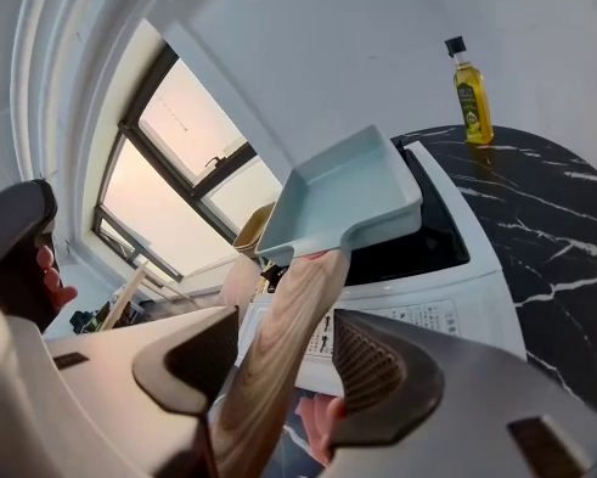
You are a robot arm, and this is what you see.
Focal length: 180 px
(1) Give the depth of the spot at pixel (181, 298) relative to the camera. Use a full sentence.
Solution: The camera depth at the spot at pixel (181, 298) is 7.9 ft.
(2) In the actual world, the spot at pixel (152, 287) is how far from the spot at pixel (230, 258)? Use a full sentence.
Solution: The spot at pixel (230, 258) lies at a distance from the spot at pixel (152, 287) of about 5.4 ft.
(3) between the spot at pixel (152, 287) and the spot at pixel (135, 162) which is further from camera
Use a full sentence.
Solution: Depth comparison of the spot at pixel (152, 287) and the spot at pixel (135, 162): the farther is the spot at pixel (152, 287).
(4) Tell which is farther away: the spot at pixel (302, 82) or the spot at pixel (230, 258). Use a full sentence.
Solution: Of the spot at pixel (302, 82) and the spot at pixel (230, 258), the camera is farther from the spot at pixel (230, 258).
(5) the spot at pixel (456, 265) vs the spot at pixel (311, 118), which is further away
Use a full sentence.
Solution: Of the spot at pixel (456, 265) and the spot at pixel (311, 118), the one sitting further away is the spot at pixel (311, 118).
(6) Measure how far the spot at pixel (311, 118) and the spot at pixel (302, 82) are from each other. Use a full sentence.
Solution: A straight line from the spot at pixel (311, 118) to the spot at pixel (302, 82) would be 0.5 ft long.
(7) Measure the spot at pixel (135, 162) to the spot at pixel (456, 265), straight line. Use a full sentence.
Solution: In the real scene, the spot at pixel (135, 162) and the spot at pixel (456, 265) are separated by 7.1 ft, point to point.
